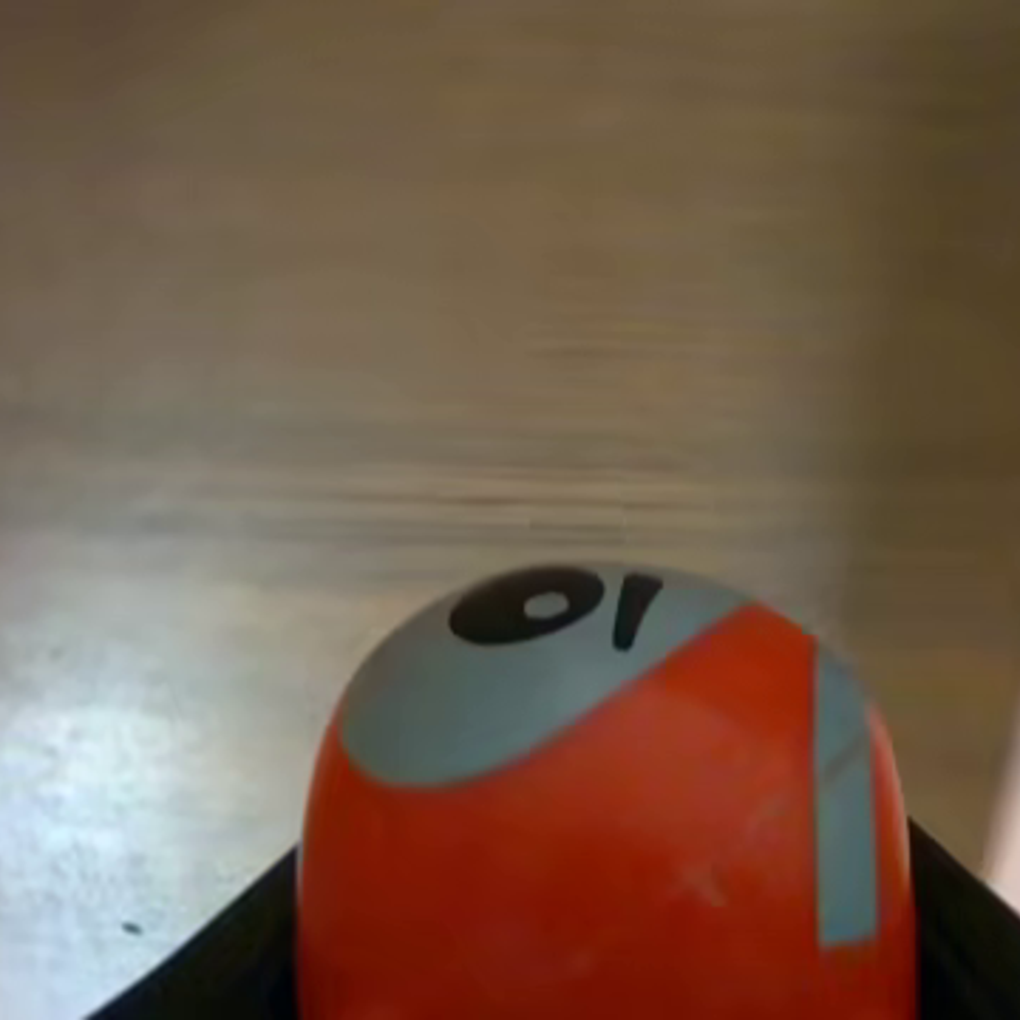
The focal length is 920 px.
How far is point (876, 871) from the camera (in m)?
0.069
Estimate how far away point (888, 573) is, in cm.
23.6
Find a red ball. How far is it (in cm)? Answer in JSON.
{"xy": [604, 845], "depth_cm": 6.3}
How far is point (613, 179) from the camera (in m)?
0.205
